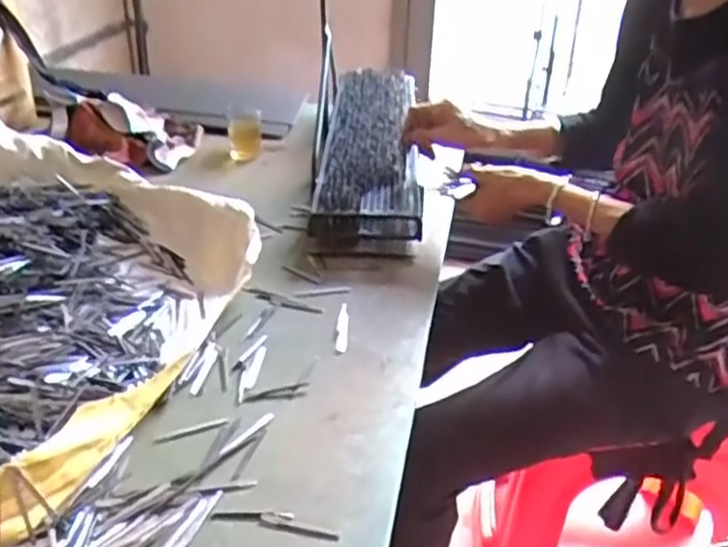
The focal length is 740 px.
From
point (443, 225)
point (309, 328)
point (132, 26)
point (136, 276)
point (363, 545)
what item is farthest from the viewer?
point (132, 26)

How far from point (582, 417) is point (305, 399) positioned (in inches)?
13.75

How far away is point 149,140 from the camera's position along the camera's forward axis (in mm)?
1288

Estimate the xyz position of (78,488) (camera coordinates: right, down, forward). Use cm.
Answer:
(-24.3, 18.3, 62.7)

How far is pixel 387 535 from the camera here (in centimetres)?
63.1

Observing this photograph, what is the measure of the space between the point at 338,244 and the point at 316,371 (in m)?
0.258

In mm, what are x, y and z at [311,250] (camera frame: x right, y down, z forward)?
(-70, -30, 979)

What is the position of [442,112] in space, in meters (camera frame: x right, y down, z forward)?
(0.110, -0.225, 1.038)

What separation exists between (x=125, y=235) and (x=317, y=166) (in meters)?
0.295

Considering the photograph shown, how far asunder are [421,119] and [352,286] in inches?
11.25

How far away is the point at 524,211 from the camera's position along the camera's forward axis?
38.65 inches

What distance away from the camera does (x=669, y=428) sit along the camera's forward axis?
0.892m

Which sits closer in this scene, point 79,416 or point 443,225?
point 79,416

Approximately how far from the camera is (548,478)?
1.024 m

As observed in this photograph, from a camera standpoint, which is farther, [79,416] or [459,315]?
[459,315]

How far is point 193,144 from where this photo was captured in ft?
4.500

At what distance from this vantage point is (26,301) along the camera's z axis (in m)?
0.837

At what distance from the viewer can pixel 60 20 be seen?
199.1cm

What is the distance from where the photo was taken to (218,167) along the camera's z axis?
4.291 feet

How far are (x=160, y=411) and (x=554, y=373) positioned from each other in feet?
1.548

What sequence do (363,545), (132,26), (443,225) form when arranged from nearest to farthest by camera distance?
(363,545) → (443,225) → (132,26)

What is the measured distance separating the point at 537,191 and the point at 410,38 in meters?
1.981

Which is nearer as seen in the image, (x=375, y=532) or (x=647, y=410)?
(x=375, y=532)
